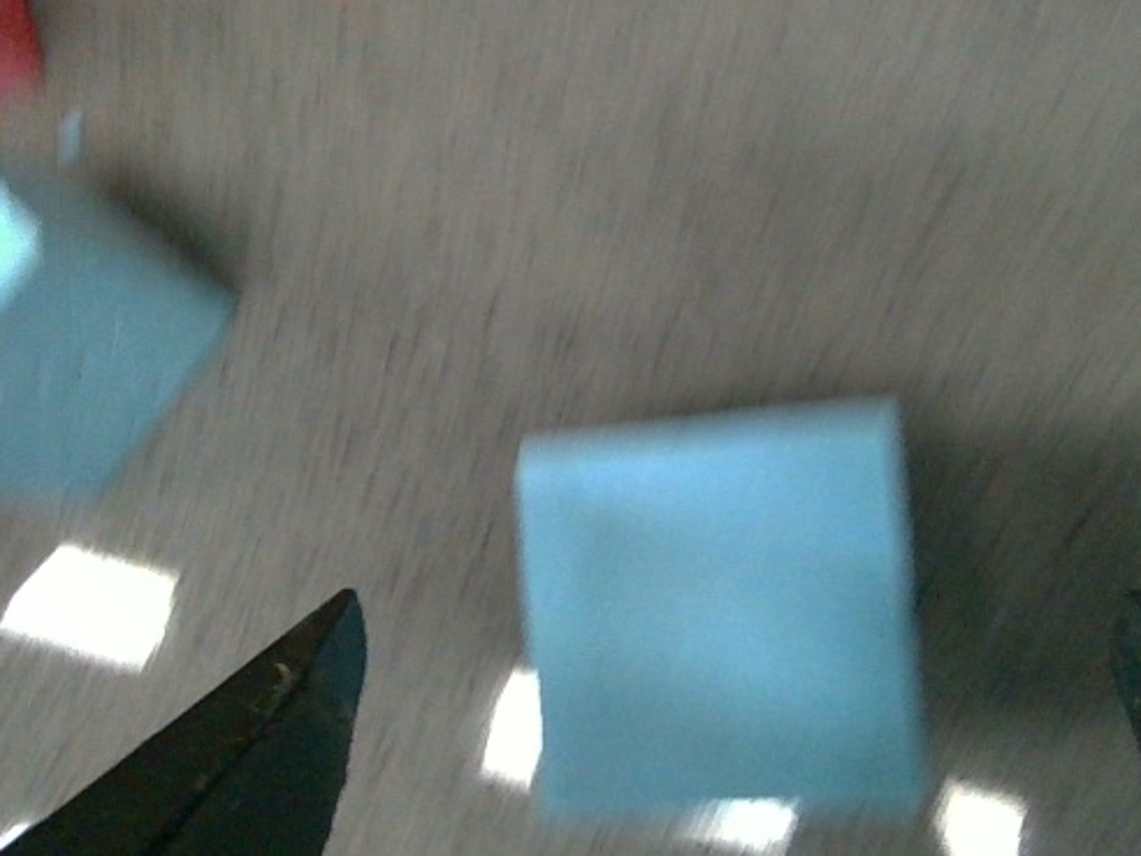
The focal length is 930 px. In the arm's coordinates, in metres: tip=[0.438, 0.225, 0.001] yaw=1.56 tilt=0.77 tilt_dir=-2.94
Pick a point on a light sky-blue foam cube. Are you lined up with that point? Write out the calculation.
Light sky-blue foam cube: at (720, 560)
Where the gripper would land if it went straight down: (744, 616)
Offset right in the image ~ -0.004 m
Offset up in the image ~ 0.008 m
Image right, in the arm's axes = (cos(yaw), sin(yaw)) = (cos(1.56), sin(1.56)) = (0.011, 1.000)
Image up, in the arm's axes = (-sin(yaw), cos(yaw)) = (-1.000, 0.011)
Move = offset right * image right + offset up * image up = -0.004 * (0.011, 1.000) + 0.008 * (-1.000, 0.011) = (-0.008, -0.004) m
Target = tip + move = (0.438, 0.225) + (-0.008, -0.004) = (0.430, 0.221) m
Length of the move = sqrt((-0.008)**2 + (-0.004)**2) = 0.009 m
Lined up (within 0.02 m)? 0.009 < 0.02, so yes
